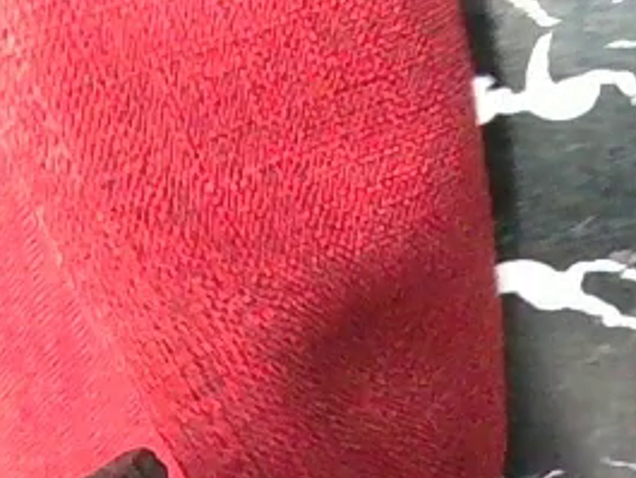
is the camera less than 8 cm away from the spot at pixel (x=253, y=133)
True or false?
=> False
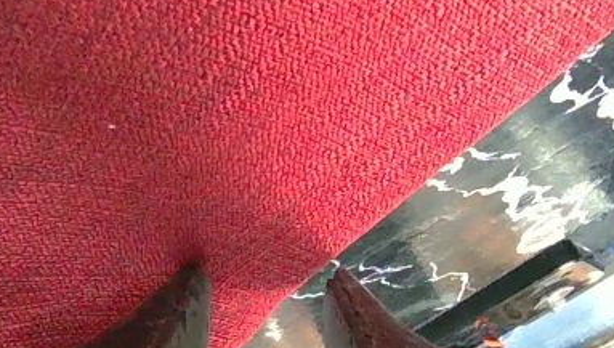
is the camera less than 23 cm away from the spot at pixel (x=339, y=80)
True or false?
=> True
